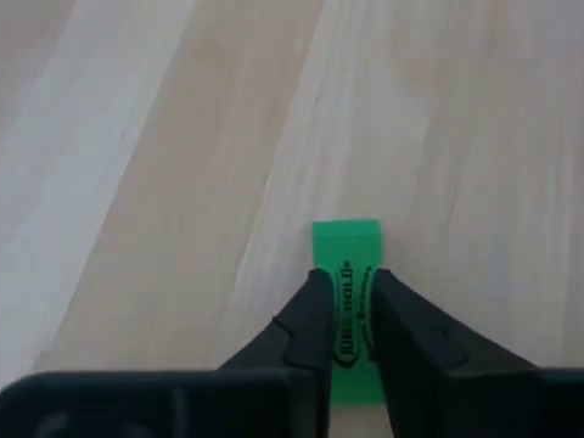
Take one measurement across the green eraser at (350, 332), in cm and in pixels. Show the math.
Real size ≈ 4.7 cm
Opposite edges: (346, 220), (353, 405)
Size in the image = sqrt((353 - 346)^2 + (405 - 220)^2) = 185 px
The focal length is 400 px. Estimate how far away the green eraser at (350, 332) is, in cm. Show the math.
Depth = focal length * real size / size in the image = 400 * 4.7 / 185 = 10.2 cm
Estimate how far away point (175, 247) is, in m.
0.11
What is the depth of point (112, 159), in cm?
12.0
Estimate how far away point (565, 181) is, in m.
0.11
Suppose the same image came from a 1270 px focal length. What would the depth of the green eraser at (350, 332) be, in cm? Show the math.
Depth = focal length * real size / size in the image = 1270 * 4.7 / 185 = 32.3 cm
